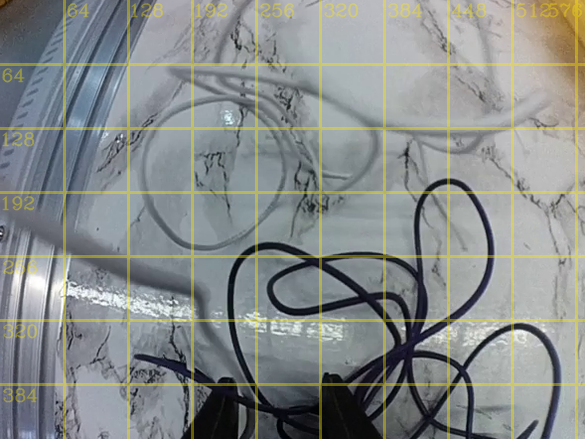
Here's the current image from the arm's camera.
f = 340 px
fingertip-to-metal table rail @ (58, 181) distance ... 16.6 cm
